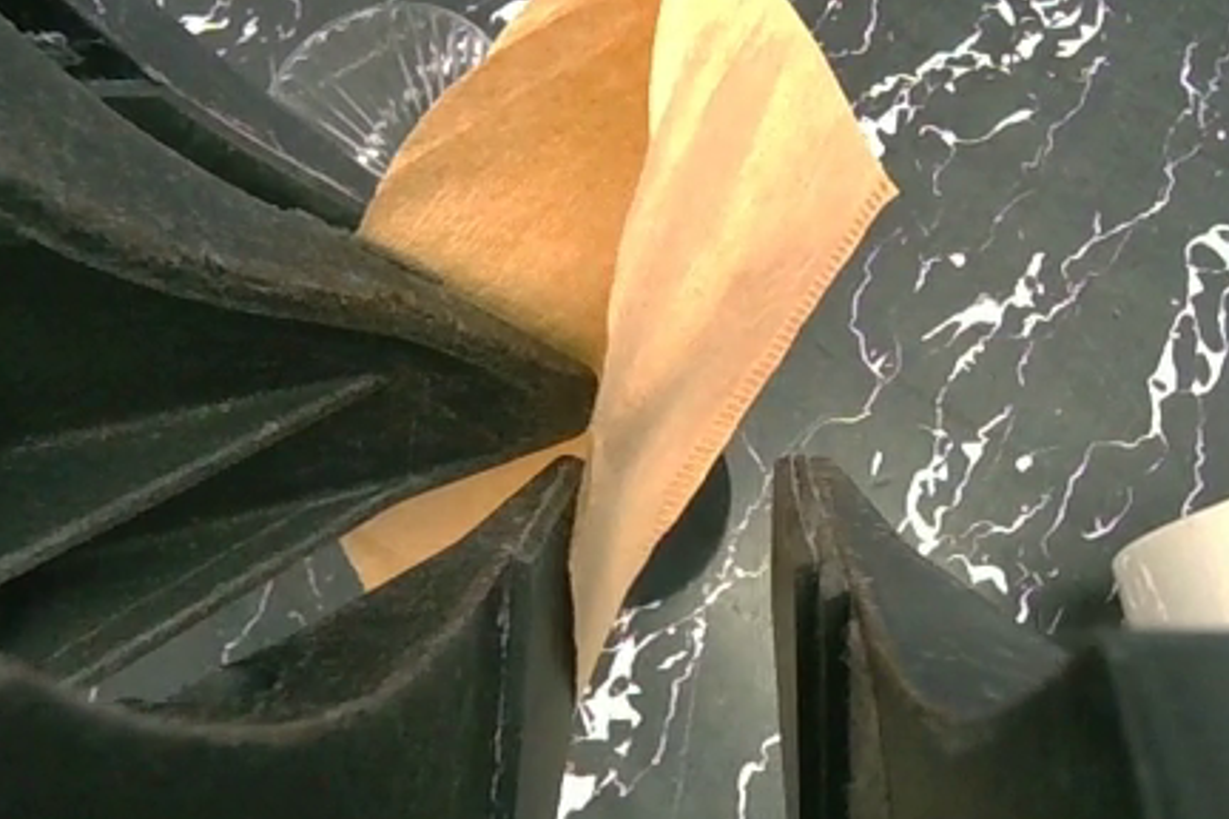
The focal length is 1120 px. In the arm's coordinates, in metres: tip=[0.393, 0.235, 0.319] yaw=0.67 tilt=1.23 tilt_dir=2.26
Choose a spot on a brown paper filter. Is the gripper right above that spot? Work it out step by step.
Brown paper filter: at (647, 183)
Where the gripper would land: (681, 474)
Offset right in the picture ≈ -0.001 m
Offset up in the picture ≈ 0.023 m
Picture right, in the arm's axes = (cos(yaw), sin(yaw)) = (cos(0.67), sin(0.67)) = (0.784, 0.621)
Picture up, in the arm's axes = (-sin(yaw), cos(yaw)) = (-0.621, 0.784)
Move = offset right × picture right + offset up × picture up = -0.001 × (0.784, 0.621) + 0.023 × (-0.621, 0.784) = (-0.015, 0.017) m
Target = tip + move = (0.393, 0.235) + (-0.015, 0.017) = (0.378, 0.252) m
Distance to move = √((-0.015)² + 0.017²) = 0.023 m
Lined up (within 0.02 m)? 0.023 ≥ 0.02, so no
